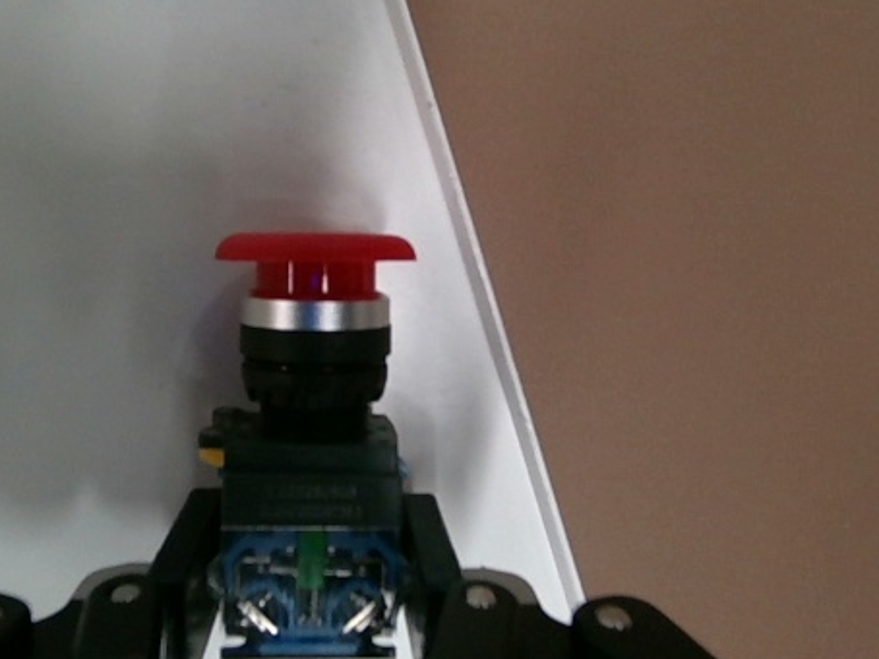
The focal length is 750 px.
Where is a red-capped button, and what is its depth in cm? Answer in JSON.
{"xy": [301, 266], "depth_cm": 13.5}
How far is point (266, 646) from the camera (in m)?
0.14
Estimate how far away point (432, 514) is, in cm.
14.5
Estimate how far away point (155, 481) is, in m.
0.16
